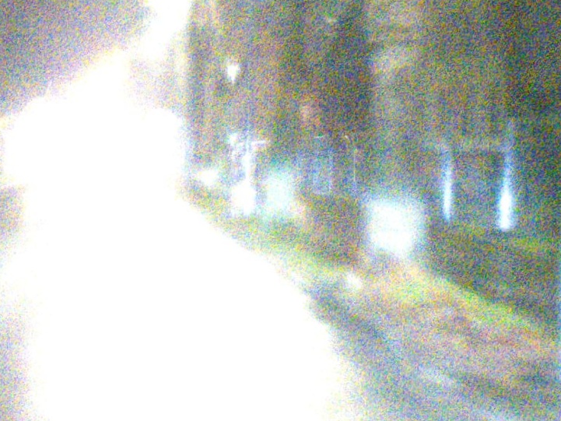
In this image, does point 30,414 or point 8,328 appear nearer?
point 30,414

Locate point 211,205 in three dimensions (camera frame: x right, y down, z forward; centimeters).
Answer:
(-181, -13, 3283)

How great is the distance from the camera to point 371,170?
45.1ft

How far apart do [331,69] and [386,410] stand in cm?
1614

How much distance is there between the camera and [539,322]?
1078 centimetres

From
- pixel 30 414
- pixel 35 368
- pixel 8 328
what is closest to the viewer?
pixel 30 414

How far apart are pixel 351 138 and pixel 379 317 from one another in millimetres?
2907

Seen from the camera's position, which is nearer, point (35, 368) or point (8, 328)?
point (35, 368)

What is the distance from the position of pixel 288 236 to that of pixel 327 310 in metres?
8.19

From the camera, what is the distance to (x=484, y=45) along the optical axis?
2102 inches

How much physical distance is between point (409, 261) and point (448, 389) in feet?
15.9

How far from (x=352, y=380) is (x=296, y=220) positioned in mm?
14843

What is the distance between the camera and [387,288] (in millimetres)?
12578

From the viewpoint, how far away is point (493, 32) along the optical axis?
2063 inches

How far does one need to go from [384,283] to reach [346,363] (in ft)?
13.1

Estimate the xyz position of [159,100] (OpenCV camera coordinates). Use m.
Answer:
(-7.38, -6.43, 76.78)

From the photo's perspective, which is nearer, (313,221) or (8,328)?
(8,328)

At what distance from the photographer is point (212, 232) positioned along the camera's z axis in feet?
79.3

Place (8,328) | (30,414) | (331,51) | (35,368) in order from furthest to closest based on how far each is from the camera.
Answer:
(331,51) → (8,328) → (35,368) → (30,414)

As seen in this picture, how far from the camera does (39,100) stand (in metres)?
69.4

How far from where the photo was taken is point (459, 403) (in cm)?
786

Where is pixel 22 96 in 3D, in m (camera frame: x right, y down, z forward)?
(-14.39, -6.06, 69.13)

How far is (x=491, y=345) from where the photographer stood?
9.49 metres
